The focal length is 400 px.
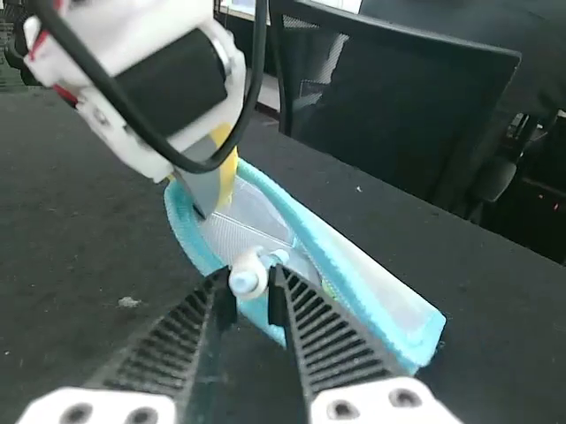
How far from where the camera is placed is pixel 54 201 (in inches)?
13.30

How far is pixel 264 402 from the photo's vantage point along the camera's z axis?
0.224 metres

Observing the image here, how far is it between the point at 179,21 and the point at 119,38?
17 mm

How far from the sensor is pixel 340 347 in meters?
0.093

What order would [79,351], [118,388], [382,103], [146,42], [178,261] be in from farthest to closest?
[382,103] > [178,261] > [79,351] > [146,42] > [118,388]

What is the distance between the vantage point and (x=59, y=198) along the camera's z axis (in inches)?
13.48

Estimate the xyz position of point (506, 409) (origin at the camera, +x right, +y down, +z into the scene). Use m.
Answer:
(0.139, 0.122, 0.244)

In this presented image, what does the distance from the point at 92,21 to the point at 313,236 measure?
0.377 feet

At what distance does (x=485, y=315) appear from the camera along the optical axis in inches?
12.07

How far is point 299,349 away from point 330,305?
0.062 feet

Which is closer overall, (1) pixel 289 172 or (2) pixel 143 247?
(2) pixel 143 247

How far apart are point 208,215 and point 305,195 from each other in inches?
9.12

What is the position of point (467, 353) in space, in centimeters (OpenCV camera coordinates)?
(12.9, 9.9, 27.4)

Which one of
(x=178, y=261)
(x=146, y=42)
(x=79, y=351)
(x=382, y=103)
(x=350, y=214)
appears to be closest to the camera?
(x=146, y=42)

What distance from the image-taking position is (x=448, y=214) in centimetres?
42.1

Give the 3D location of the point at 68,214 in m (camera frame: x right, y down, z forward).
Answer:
(-0.170, 0.005, 0.328)

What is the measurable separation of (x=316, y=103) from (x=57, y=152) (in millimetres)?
467

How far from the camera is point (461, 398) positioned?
0.245m

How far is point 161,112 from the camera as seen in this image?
4.70 inches

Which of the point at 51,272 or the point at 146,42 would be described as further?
the point at 51,272

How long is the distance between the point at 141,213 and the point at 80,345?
0.434 feet

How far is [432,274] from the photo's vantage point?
1.104 ft
